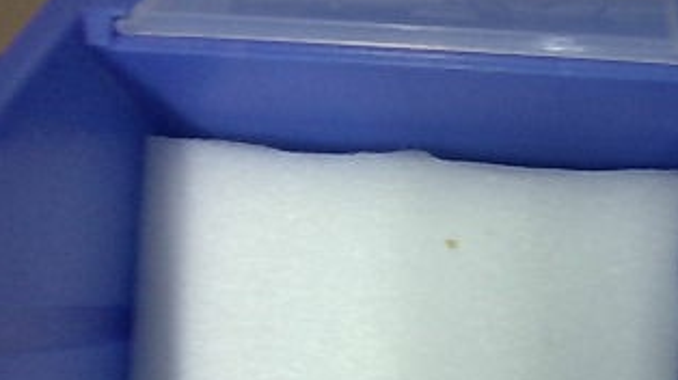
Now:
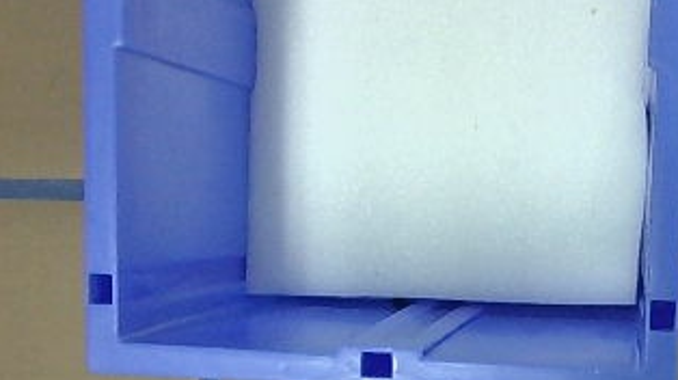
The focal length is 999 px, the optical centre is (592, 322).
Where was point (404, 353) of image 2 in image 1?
out of view
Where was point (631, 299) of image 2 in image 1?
out of view
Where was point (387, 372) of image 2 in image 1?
out of view
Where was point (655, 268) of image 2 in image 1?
out of view
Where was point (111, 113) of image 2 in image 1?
out of view
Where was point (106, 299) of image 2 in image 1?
out of view
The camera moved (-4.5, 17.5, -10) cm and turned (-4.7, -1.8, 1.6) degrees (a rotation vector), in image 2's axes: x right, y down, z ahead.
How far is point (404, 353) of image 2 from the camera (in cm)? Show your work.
Match in image 1: out of view, so can't triangulate
Depth ~ 33.4 cm
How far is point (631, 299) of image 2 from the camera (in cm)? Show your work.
Match in image 1: out of view, so can't triangulate
Depth ~ 43.6 cm
